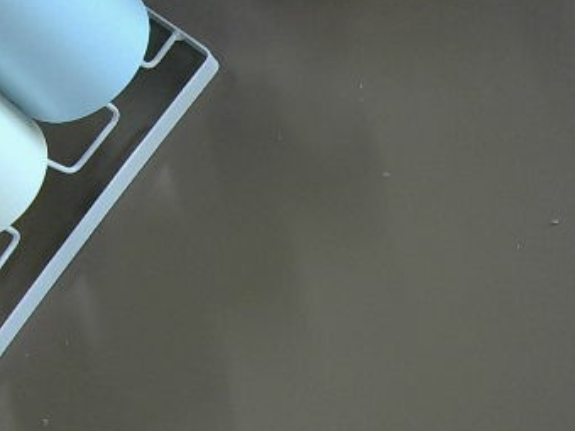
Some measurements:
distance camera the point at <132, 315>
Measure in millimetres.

429 mm

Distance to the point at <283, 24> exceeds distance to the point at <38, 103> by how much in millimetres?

91 mm

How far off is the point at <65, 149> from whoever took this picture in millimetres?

462 mm

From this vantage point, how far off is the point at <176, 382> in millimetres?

413 mm

